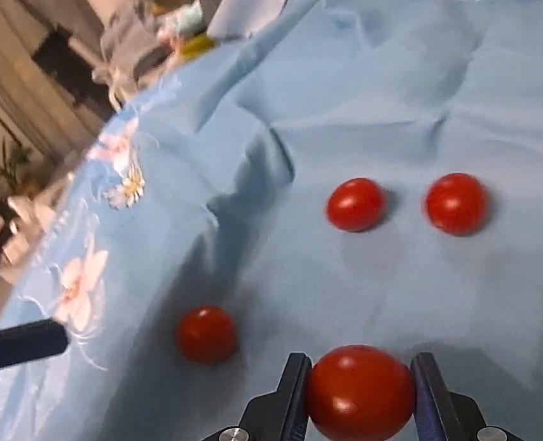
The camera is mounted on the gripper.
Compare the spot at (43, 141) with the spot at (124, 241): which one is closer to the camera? The spot at (124, 241).
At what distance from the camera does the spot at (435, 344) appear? 14.1 cm.
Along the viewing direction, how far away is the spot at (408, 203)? 19.4 cm.
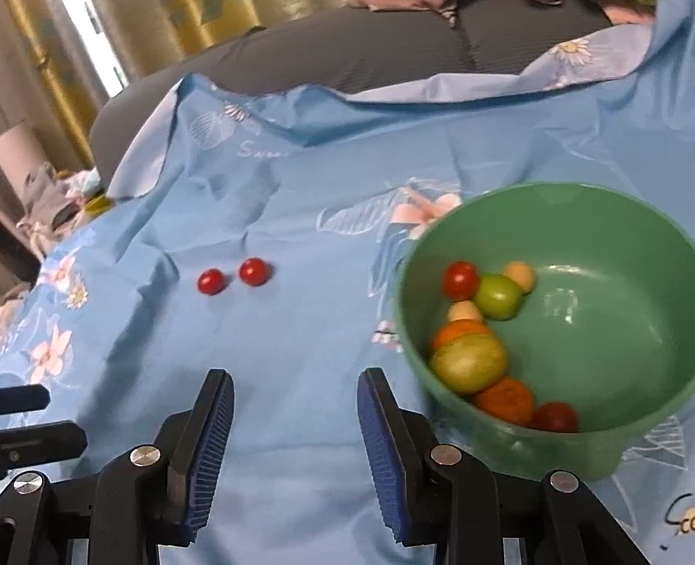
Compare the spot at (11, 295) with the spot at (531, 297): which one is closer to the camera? The spot at (531, 297).
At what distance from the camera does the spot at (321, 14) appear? 63.4 cm.
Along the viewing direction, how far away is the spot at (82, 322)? 42.7 cm.
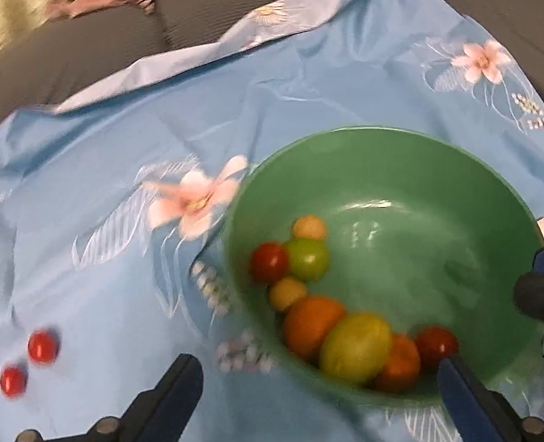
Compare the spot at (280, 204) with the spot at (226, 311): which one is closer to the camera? The spot at (226, 311).
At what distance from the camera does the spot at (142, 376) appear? 20.4 cm.
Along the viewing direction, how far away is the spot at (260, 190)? 22.1 cm.
